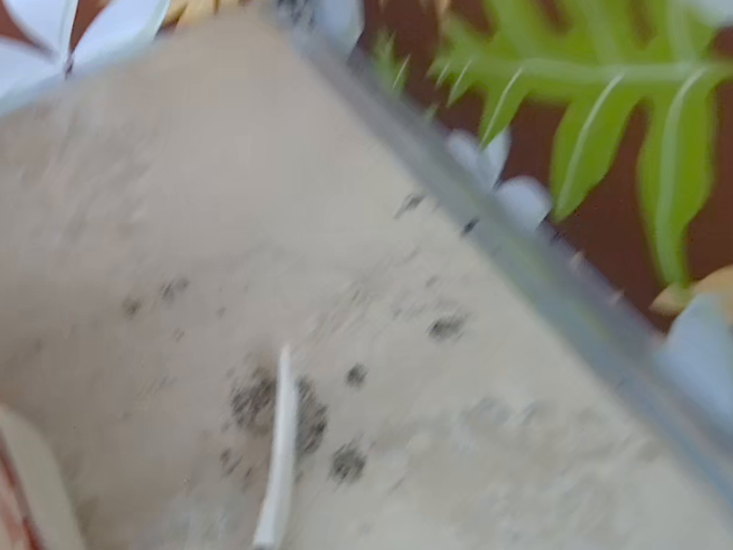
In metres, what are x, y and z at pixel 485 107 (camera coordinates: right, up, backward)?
(0.076, 0.108, -0.487)

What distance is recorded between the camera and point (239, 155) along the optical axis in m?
0.442

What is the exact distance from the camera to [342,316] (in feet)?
1.205

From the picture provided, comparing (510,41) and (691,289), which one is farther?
(510,41)

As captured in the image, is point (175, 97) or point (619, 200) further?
point (175, 97)

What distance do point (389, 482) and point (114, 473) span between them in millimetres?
145

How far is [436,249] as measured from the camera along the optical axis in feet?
1.318

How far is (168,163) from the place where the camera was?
1.420 ft

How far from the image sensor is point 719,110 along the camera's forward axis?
13.78 inches

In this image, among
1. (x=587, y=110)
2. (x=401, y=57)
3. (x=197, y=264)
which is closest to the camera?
(x=197, y=264)

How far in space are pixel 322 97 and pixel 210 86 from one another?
89mm

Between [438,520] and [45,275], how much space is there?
277mm

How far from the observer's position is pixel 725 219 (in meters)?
0.368

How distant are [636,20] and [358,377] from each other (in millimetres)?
217

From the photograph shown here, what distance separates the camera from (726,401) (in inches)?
16.00

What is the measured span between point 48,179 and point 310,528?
30.3 cm

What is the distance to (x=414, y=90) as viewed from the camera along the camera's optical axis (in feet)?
1.801

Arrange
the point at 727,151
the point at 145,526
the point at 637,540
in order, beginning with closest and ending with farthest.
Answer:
the point at 145,526
the point at 637,540
the point at 727,151

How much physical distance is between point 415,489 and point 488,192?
24.3cm

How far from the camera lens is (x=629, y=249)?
0.426 meters

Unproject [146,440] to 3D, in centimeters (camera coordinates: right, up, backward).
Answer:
(-12.0, -8.4, -30.8)

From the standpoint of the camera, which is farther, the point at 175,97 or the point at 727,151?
the point at 175,97

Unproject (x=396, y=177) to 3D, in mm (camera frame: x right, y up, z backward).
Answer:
(14, 58, -436)
